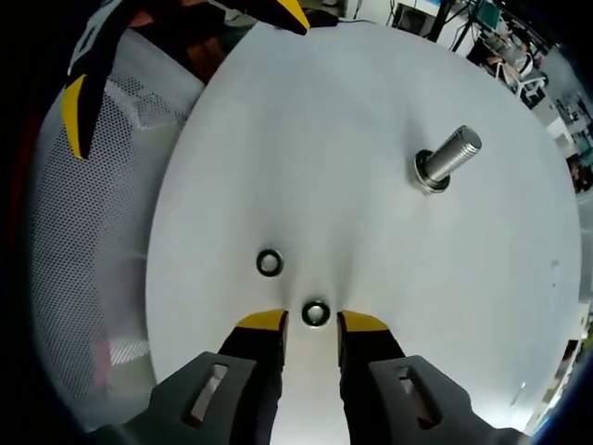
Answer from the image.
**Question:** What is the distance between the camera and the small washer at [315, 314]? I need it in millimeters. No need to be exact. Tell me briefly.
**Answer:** About 121 mm from the camera.

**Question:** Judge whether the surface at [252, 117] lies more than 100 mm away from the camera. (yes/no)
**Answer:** yes

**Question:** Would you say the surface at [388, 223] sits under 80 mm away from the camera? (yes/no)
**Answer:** no

